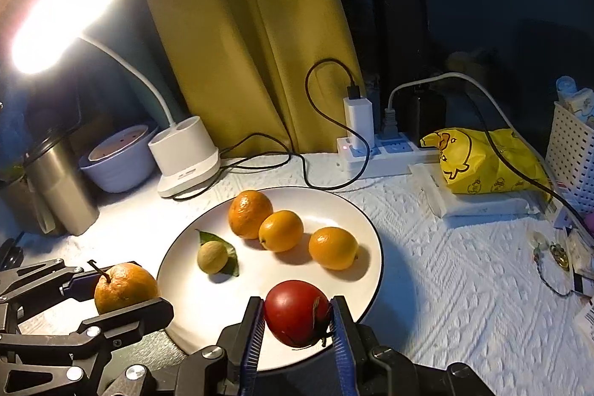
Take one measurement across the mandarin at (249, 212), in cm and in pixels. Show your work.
Real size ≈ 4.3 cm
Edge pixels: (237, 235), (261, 192)
Apparent size = √((261 - 237)² + (235 - 192)²) = 49 px
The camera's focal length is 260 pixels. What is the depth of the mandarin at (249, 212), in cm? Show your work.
Depth = focal length × real size / apparent size = 260 × 4.3 / 49 = 22.8 cm
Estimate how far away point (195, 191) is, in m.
0.34
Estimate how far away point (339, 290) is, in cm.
18.3
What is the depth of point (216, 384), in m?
0.07
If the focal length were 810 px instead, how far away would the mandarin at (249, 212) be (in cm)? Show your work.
Depth = focal length × real size / apparent size = 810 × 4.3 / 49 = 71.1 cm
